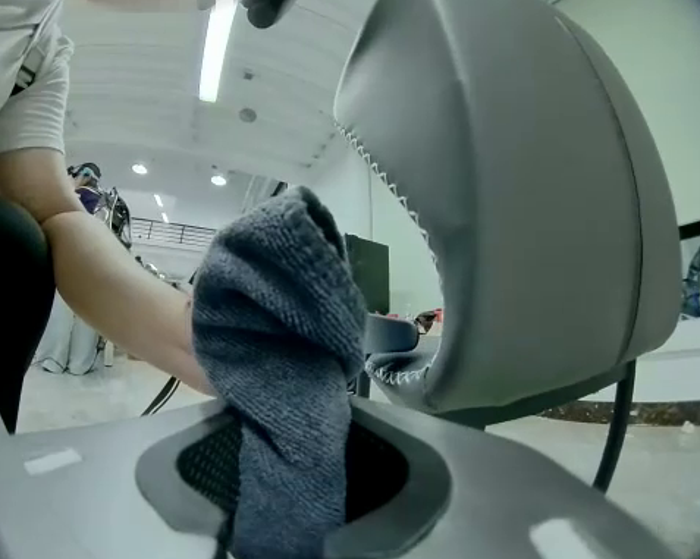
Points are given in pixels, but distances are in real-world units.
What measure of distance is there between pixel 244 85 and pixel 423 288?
2.85 m

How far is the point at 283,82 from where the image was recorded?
1940mm

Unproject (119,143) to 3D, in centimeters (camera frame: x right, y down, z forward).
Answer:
(-305.6, -199.6, 176.2)

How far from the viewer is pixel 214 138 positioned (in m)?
2.50

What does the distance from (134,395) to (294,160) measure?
3.62 metres

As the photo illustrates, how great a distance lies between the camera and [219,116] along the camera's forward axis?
85.62 inches

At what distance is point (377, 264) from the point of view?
169.6 centimetres

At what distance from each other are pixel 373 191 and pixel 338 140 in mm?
1045

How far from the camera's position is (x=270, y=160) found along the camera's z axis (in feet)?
10.27

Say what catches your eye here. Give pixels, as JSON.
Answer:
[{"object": "grey seat shell", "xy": [542, 207]}]

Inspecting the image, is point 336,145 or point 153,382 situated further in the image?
point 336,145

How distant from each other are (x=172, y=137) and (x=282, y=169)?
1.76m

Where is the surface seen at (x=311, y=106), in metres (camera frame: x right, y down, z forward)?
(-0.378, -2.145, 2.328)

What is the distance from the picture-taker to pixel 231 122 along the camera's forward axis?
91.07 inches

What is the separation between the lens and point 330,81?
201.6cm

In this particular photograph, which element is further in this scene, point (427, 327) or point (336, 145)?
point (336, 145)

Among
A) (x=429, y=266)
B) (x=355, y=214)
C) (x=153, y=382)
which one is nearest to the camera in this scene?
(x=153, y=382)

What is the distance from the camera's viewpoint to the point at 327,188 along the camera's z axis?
3.08 m
